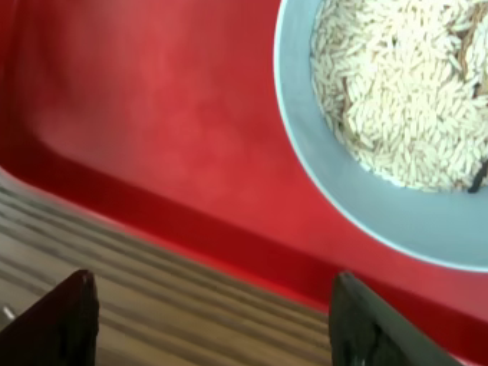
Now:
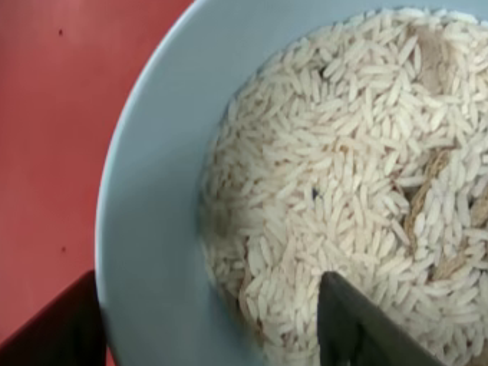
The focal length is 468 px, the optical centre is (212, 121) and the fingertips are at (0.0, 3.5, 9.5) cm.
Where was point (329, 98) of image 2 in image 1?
out of view
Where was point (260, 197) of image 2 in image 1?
[355, 48]
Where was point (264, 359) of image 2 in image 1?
[359, 160]
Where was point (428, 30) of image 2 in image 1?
out of view
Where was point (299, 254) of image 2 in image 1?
[384, 85]
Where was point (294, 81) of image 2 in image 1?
out of view
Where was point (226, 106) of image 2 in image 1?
out of view
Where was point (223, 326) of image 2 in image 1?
[331, 139]
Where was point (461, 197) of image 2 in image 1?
out of view
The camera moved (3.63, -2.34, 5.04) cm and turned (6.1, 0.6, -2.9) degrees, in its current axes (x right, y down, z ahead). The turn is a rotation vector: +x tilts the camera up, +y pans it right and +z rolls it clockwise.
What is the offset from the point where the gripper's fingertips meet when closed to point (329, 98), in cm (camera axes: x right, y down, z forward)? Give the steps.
In image 1: out of view, so can't triangulate
Depth by eye ≈ 10.6 cm
Right of the camera = (x - centre x) × depth / focal length = (329 - 212) × 10.6 / 468 = 2.6 cm
Down from the camera = (y - centre y) × depth / focal length = (98 - 121) × 10.6 / 468 = -0.5 cm
Offset = (right, down, depth) - fingertips = (2.6, -0.5, 10.6) - (0.0, 3.5, 9.5) = (2.6, -4.0, 1.1) cm
Between the fingers? no
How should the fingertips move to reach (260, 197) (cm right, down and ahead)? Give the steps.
In image 1: (355, 48)
Lens distortion: small
With the camera's turn undone = (355, 48) rotated by (-6.1, -0.6, 2.9) degrees = (350, 106)
Disparity in y = 106 - 197 = -91 px
Pixels from centre = 106 - 121 = -15 px
Depth = (focal length × move down - pixels from centre × move ahead) / disparity = (468 × (-2.34) - (-15) × 5.04) / (-91) = (-1095.12 - (-75.6)) / (-91) = -1019.52 / (-91) = 11.2 cm
Right of the camera = (x - centre x) × depth / focal length = (260 - 212) × 11.2 / 468 = 1.1 cm
Down from the camera = (y - centre y) × depth / focal length = (197 - 121) × 11.2 / 468 = 1.8 cm
Offset = (right, down, depth) - fingertips = (1.1, 1.8, 11.2) - (0.0, 3.5, 9.5) = (1.1, -1.7, 1.7) cm
Between the fingers? no
